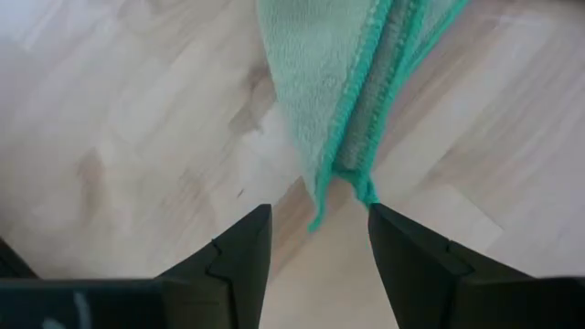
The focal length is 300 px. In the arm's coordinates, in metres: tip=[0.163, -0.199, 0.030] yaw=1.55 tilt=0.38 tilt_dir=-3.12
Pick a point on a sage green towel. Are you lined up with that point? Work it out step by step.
Sage green towel: at (348, 46)
Going straight down, the gripper lands at: (316, 206)
Offset right in the image ≈ 0.015 m
Offset up in the image ≈ 0.079 m
Image right, in the arm's axes = (cos(yaw), sin(yaw)) = (cos(1.55), sin(1.55)) = (0.021, 1.000)
Image up, in the arm's axes = (-sin(yaw), cos(yaw)) = (-1.000, 0.021)
Move = offset right * image right + offset up * image up = 0.015 * (0.021, 1.000) + 0.079 * (-1.000, 0.021) = (-0.079, 0.017) m
Target = tip + move = (0.163, -0.199) + (-0.079, 0.017) = (0.084, -0.182) m
Length of the move = sqrt((-0.079)^2 + 0.017^2) = 0.081 m
Lined up (within 0.02 m)? 0.081 >= 0.02, so no
